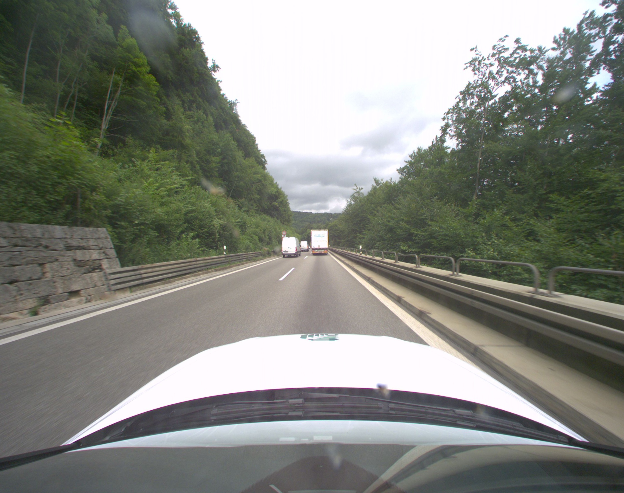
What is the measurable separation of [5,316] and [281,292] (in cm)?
600

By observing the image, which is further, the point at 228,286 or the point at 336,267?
the point at 336,267

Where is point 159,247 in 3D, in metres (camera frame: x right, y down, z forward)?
(-8.15, 0.14, 12.09)

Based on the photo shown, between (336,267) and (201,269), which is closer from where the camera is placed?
(201,269)

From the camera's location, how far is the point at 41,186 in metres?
6.20

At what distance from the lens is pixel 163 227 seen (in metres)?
13.1

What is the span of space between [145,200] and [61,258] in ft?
16.9

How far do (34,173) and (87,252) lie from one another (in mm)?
2314

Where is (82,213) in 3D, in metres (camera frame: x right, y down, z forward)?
(-7.32, -0.98, 7.32)

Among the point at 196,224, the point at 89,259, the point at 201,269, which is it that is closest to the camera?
the point at 89,259

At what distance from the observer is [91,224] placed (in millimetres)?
7659

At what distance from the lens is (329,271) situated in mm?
13702

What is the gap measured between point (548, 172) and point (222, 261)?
2238 centimetres

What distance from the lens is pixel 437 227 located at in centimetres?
1447

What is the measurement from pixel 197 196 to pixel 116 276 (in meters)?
12.8

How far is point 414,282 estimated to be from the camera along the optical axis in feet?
21.7

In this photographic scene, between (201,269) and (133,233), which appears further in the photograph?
(201,269)

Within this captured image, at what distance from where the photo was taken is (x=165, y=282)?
9562mm

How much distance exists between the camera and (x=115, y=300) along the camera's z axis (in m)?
6.91

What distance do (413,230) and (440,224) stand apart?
3.84m

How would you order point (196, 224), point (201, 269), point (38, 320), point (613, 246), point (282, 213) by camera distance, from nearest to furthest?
point (38, 320), point (613, 246), point (201, 269), point (196, 224), point (282, 213)

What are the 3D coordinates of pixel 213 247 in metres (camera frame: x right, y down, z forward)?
(-8.21, 0.19, 18.63)

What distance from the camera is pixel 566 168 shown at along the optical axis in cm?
1350
